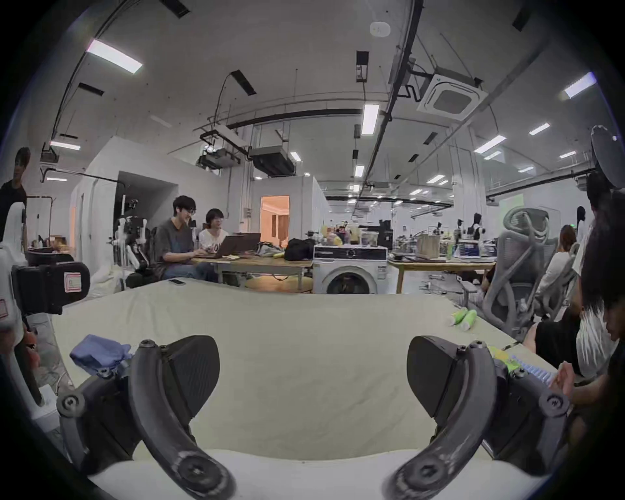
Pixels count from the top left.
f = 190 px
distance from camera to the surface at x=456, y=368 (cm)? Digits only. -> 5.2
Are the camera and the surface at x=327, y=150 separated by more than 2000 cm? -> no
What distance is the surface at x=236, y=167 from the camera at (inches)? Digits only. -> 232.9
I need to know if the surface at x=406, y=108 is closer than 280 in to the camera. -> yes
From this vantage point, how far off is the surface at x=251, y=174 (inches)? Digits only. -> 250.5
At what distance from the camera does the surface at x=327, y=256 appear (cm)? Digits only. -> 144.3
